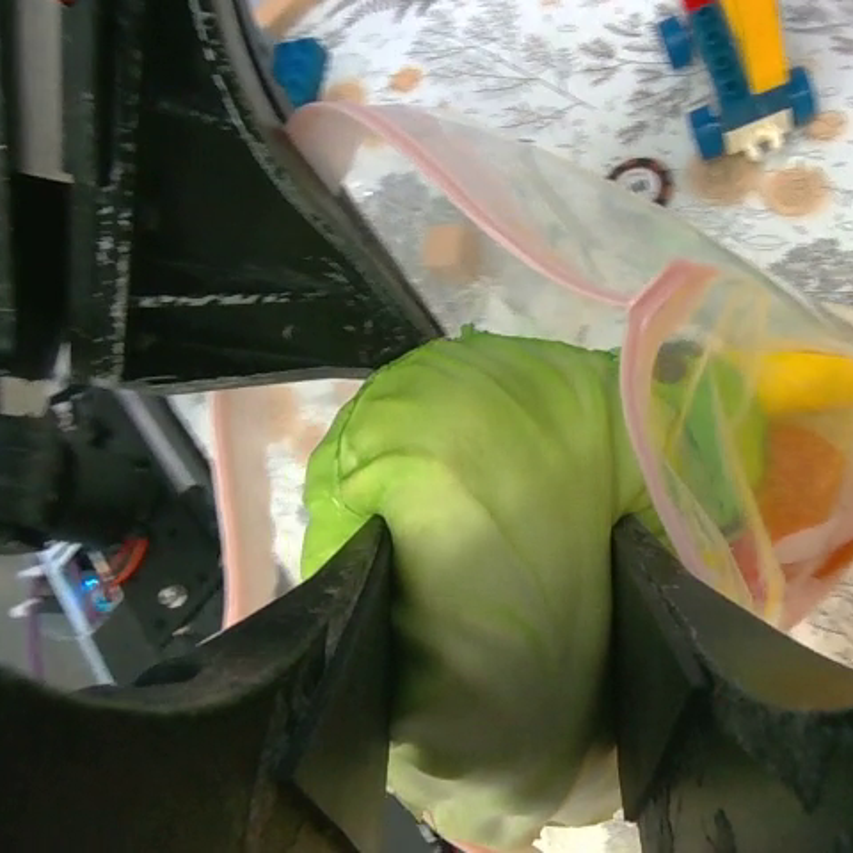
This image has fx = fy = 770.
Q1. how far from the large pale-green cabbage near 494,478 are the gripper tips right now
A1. 1.0 in.

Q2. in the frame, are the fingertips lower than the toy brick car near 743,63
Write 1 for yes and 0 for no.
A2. 1.

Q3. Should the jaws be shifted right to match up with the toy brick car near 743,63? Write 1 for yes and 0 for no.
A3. 1

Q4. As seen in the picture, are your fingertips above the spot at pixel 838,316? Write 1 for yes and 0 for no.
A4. 0.

